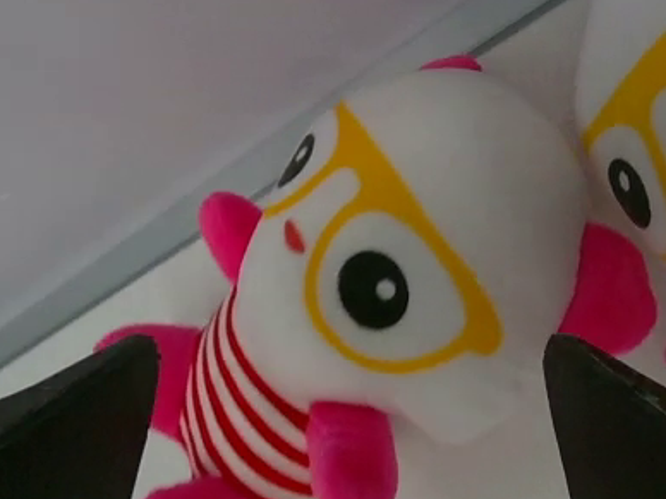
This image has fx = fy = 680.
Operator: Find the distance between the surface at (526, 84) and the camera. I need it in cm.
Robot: 24.4cm.
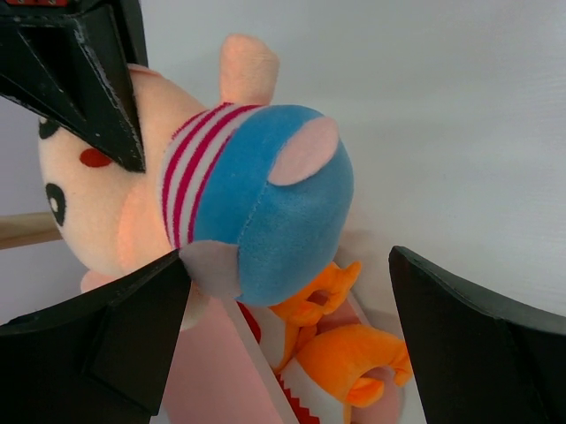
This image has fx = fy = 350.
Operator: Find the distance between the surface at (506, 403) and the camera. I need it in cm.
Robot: 7.0cm.
